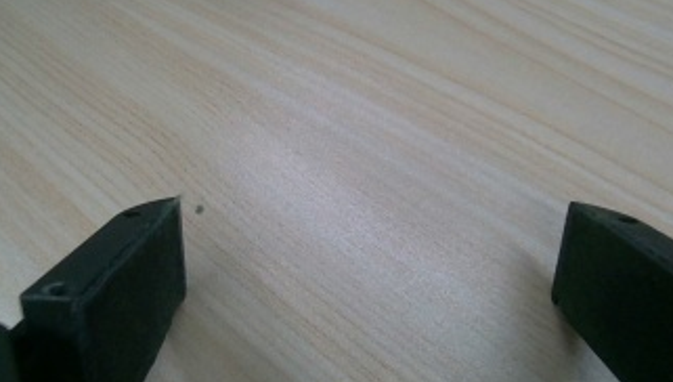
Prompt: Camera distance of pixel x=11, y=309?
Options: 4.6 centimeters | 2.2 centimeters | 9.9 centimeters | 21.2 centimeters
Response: 9.9 centimeters

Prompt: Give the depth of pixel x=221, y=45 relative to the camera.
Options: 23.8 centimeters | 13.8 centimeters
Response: 13.8 centimeters

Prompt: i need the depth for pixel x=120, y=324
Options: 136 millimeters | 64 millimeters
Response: 64 millimeters

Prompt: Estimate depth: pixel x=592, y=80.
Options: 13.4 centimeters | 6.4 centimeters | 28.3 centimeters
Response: 13.4 centimeters

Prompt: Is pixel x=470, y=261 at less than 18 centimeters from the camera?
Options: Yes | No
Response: Yes

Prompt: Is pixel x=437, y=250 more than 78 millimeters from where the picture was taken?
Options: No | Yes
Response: Yes

